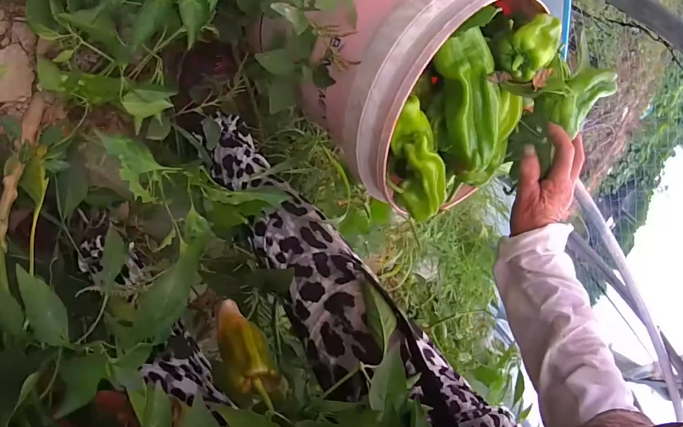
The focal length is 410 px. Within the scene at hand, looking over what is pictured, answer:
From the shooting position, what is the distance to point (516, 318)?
0.386 metres

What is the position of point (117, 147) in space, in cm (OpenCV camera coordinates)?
(-18.7, -5.6, 30.0)

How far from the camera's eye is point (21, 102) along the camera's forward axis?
0.387m

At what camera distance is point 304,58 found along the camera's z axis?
1.393 feet

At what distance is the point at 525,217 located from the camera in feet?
1.284

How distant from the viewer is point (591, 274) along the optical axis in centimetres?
112.9

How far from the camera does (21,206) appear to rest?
48.2 cm

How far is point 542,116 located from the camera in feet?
1.433

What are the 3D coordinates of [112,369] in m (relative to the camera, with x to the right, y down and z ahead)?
(-0.146, 0.103, 0.218)

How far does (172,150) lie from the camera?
23.83 inches

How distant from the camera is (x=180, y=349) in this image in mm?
488

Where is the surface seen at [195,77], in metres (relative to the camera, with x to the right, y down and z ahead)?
(-0.211, -0.200, 0.540)
